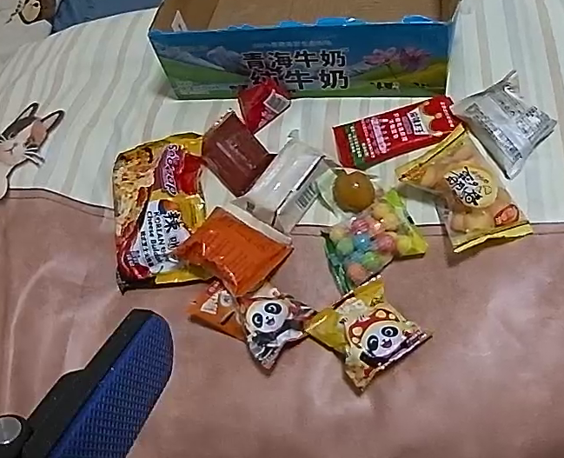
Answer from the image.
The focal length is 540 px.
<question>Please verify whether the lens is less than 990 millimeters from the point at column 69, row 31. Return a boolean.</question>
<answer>true</answer>
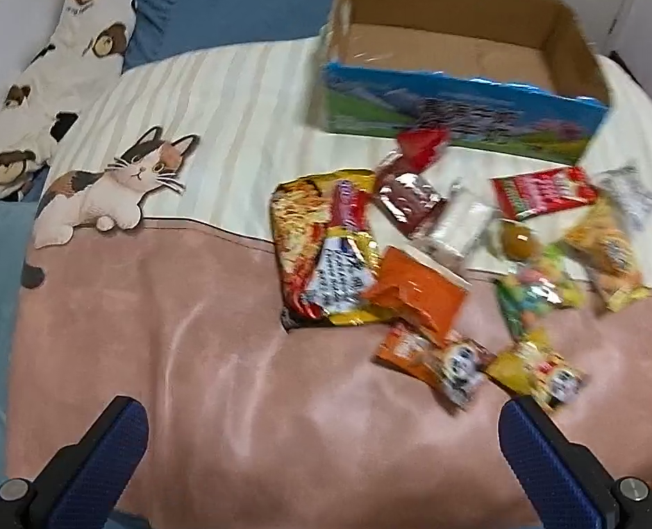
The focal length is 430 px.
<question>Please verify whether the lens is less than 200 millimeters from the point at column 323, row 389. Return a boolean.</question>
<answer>false</answer>
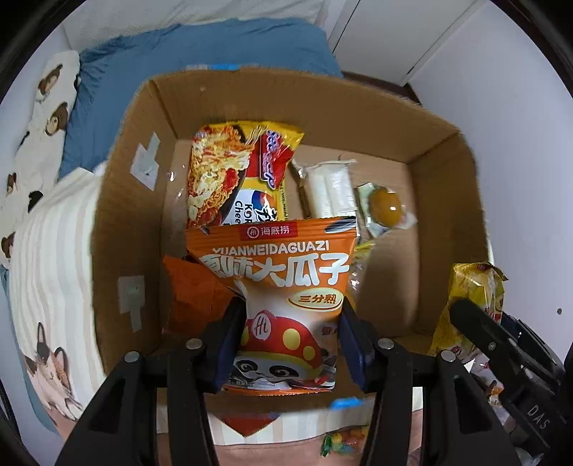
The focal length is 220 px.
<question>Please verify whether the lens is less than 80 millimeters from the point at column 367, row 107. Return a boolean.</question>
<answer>false</answer>
